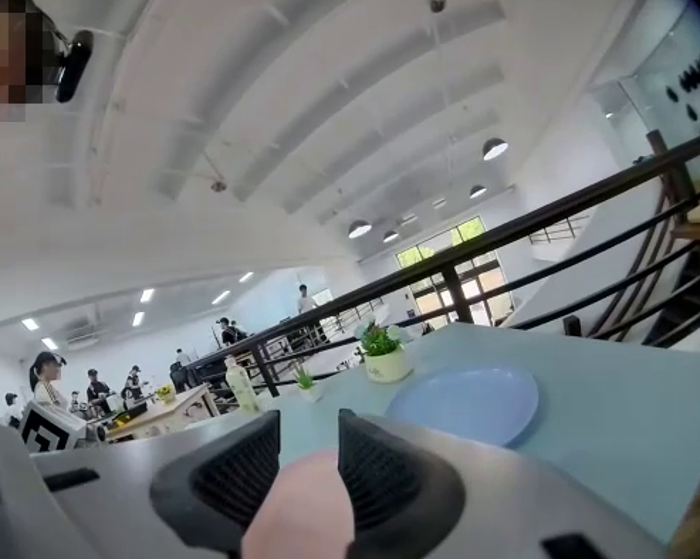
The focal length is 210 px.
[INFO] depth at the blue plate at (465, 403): 32.1 cm
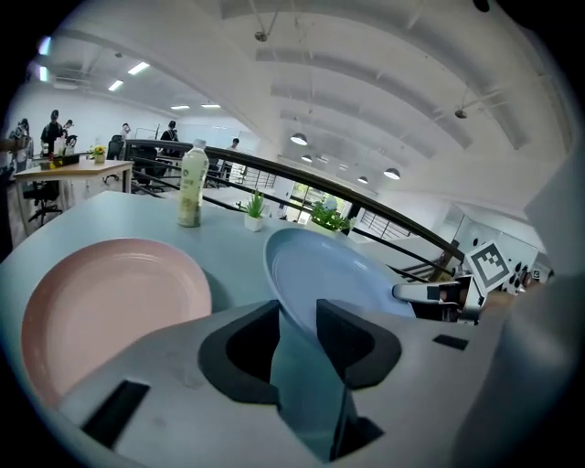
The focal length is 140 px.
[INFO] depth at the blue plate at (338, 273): 19.4 cm
